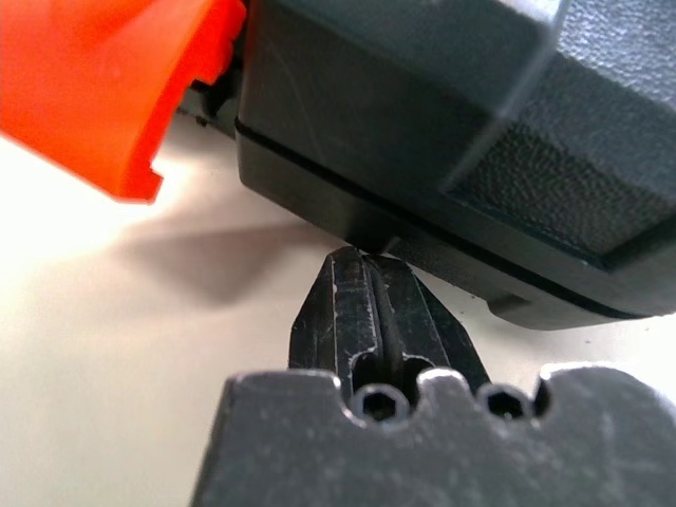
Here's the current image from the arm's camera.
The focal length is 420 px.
- Please report the distance between the lens and the spot at (542, 160). In inches, please.
= 2.5
- What's the distance between the spot at (506, 223) and the spot at (278, 141), in inches?
= 1.6
- What is the depth value of the spot at (545, 204), in inches?
= 2.6
- How far do you reckon the spot at (556, 298) is from the spot at (545, 204), in inches?
= 0.8
- Distance of the spot at (278, 141) from the lens, in inches?
= 2.8
- How far are the spot at (386, 205) and the spot at (405, 179) from each other, in inches?
= 0.3
